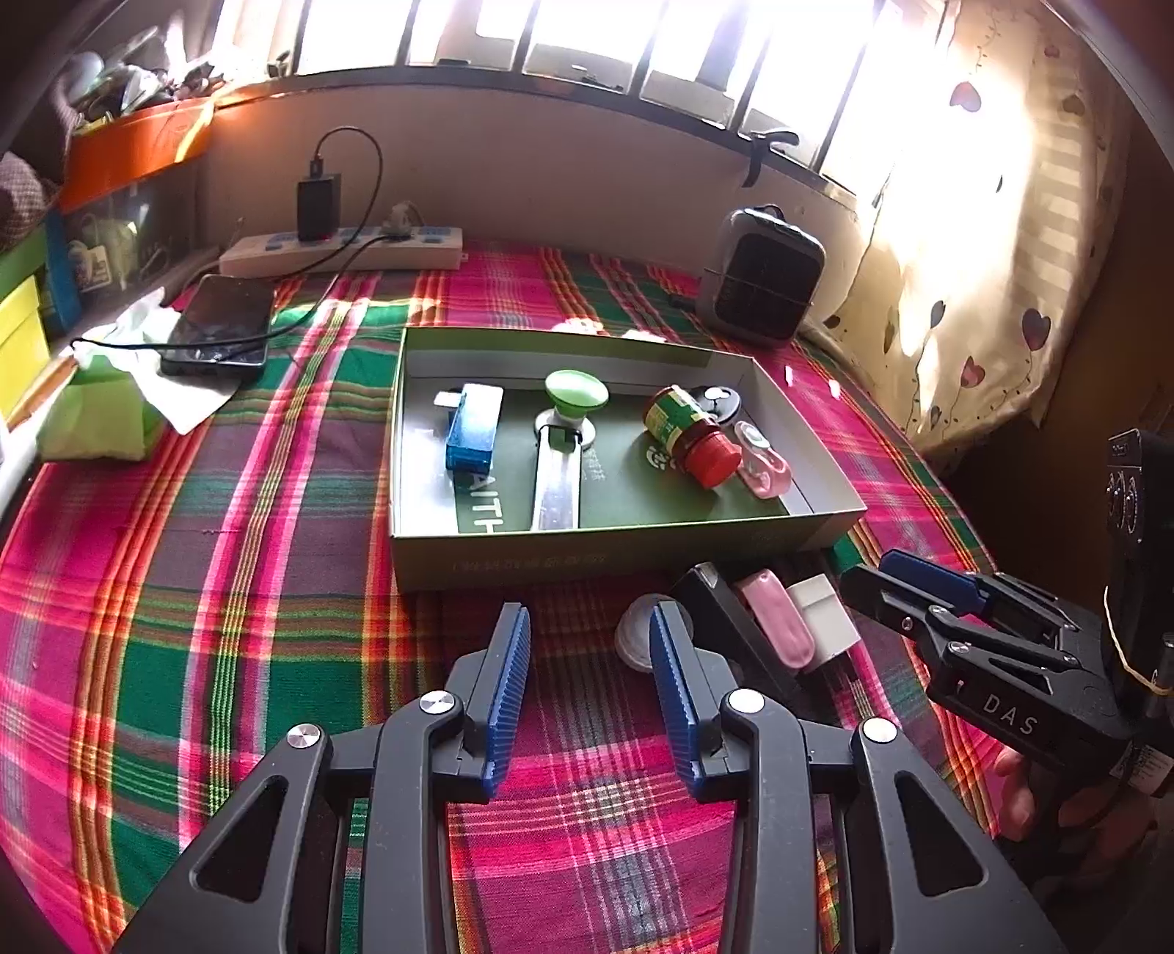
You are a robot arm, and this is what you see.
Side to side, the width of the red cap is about 27mm.
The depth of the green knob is 226mm.
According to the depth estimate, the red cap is 230mm from the camera.
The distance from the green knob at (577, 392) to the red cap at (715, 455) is 79mm.
